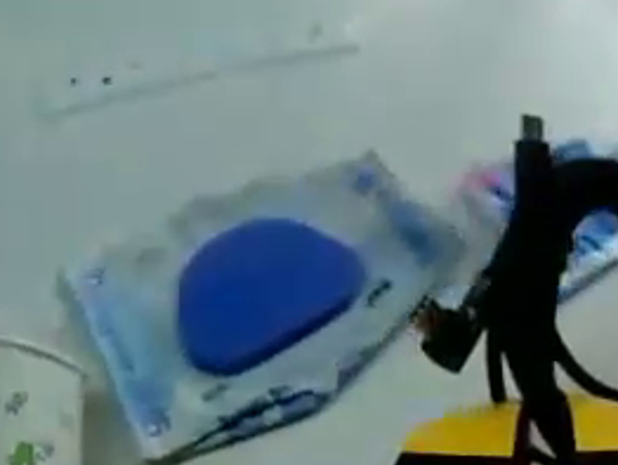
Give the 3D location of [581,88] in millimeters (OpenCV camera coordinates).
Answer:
(267, -147, 433)

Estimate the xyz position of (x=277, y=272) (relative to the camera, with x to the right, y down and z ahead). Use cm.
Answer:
(-1.8, 2.2, 27.8)

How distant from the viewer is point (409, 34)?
46.1 centimetres

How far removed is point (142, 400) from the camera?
23.0cm

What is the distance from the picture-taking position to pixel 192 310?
26.1 centimetres

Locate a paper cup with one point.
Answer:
(29, 435)

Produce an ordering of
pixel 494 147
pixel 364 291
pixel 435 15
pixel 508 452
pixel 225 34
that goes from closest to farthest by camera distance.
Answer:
pixel 508 452
pixel 364 291
pixel 494 147
pixel 225 34
pixel 435 15

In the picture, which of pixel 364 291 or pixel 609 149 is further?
pixel 609 149

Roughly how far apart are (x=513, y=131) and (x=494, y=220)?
0.123m

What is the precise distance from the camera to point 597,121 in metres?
0.400

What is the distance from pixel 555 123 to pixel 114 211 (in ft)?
1.195

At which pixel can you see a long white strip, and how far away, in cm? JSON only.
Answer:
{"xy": [201, 64], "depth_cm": 41.0}

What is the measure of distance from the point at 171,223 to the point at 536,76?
36.5cm

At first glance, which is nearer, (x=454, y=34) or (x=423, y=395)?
(x=423, y=395)

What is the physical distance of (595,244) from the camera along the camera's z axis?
0.302 meters

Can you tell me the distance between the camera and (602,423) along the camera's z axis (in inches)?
3.05

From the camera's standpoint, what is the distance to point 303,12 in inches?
18.55

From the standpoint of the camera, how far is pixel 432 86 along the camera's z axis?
0.410 m

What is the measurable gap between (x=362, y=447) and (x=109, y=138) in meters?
0.269
